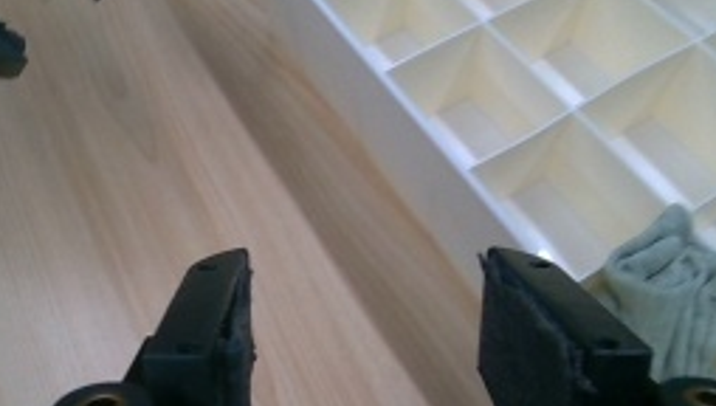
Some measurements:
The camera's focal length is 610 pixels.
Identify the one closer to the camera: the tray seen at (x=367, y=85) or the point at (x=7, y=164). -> The tray seen at (x=367, y=85)
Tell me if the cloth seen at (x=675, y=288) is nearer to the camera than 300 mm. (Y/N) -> Y
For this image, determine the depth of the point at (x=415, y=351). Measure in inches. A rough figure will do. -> Approx. 10 in
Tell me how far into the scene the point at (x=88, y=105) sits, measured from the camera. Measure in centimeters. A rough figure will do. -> Approx. 32 cm
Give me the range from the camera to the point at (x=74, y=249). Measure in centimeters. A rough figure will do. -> Approx. 28 cm
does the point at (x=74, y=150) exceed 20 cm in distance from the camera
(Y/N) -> Y
